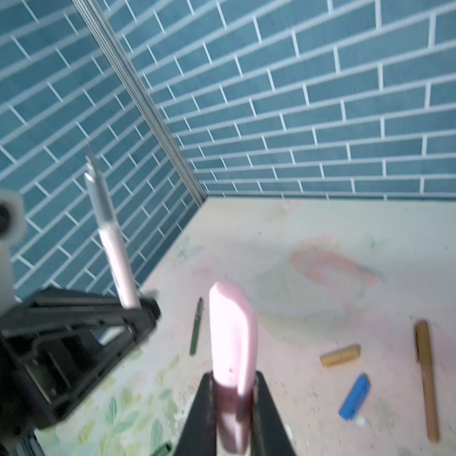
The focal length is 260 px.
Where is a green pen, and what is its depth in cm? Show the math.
Location: (196, 331)
Edge pixels: (191, 355), (201, 297)
Span in the image = √((201 - 191)² + (355 - 297)²) = 59 px
Actual span ≈ 11.9 cm
Distance from the camera = focal length · actual span / span in the image = 260 · 11.9 / 59 = 52.4 cm
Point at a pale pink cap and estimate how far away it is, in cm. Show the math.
Location: (232, 339)
Edge pixels: (212, 369), (255, 366)
Span in the image = √((255 - 212)² + (369 - 366)²) = 43 px
Actual span ≈ 1.4 cm
Distance from the camera = focal length · actual span / span in the image = 260 · 1.4 / 43 = 8.5 cm
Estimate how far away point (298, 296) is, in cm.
48.8
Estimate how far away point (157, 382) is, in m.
0.494
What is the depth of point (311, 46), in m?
0.431
